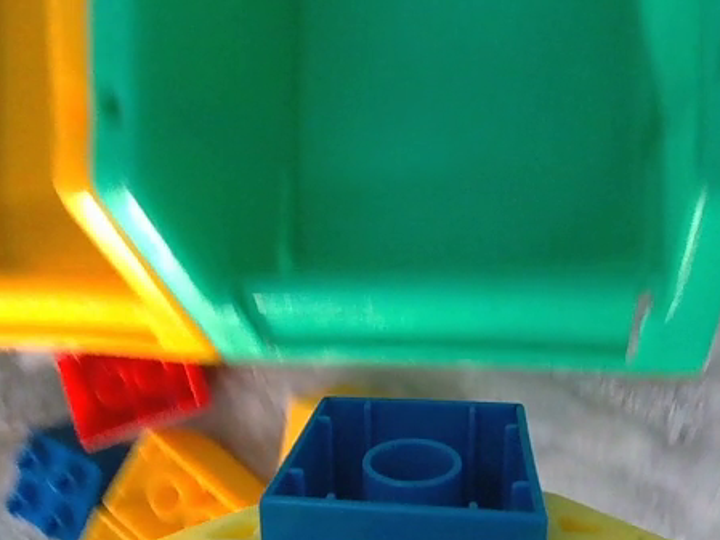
Depth to the spot at pixel 121,369, please. (Unit: inches) Round it. Spell it out.
=> Eight inches
How far is the spot at pixel 214,140 to the spot at pixel 15,153 in inches? Round it. Spell it out.
=> Five inches
Estimate depth: the spot at pixel 193,114. (Unit: inches) Round it. Spell it out.
=> Six inches
